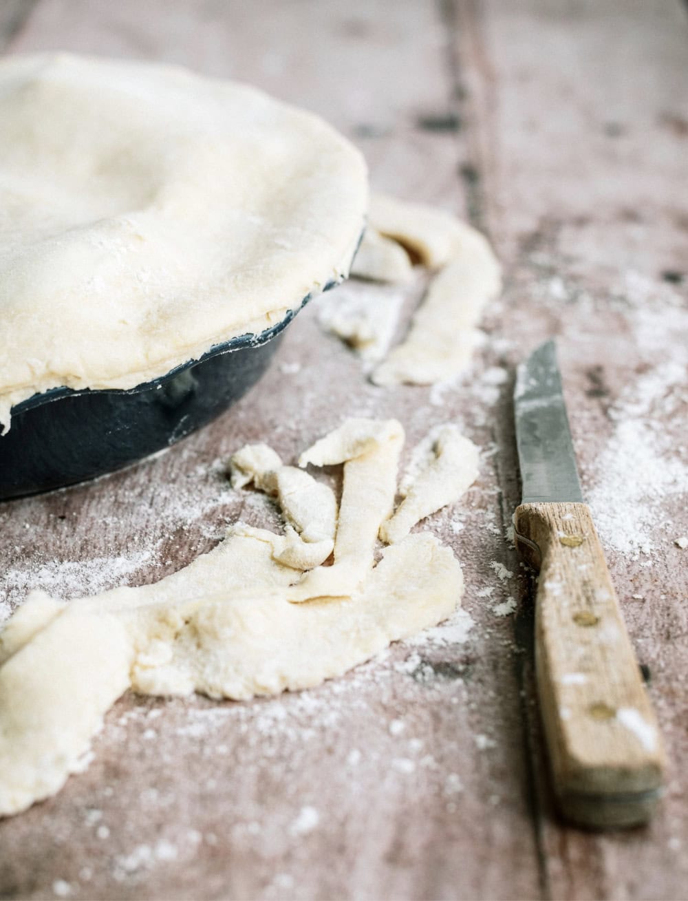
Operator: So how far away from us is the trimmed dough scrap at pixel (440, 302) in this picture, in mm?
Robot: The camera is 503 mm from the trimmed dough scrap at pixel (440, 302).
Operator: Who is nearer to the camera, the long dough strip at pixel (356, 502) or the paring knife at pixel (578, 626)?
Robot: the paring knife
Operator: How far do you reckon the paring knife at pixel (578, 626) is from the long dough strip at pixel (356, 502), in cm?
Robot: About 9.1 cm, straight-line.
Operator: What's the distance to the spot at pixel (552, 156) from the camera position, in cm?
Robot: The spot at pixel (552, 156) sits about 63.1 cm away.
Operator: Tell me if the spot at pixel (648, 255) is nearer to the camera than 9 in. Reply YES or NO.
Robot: NO.
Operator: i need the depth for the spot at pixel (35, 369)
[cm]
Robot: That's 36.6 cm.
